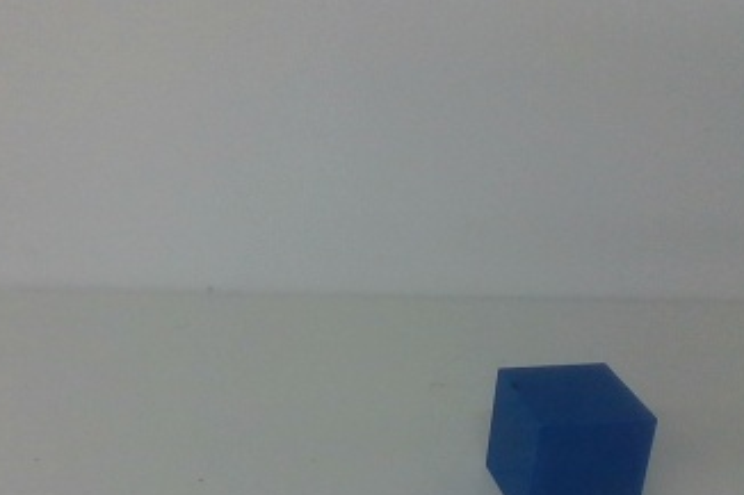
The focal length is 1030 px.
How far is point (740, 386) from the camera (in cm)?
57.6
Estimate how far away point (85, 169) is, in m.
0.63
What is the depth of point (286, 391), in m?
0.55
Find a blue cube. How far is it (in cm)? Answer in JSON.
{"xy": [571, 443], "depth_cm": 42.2}
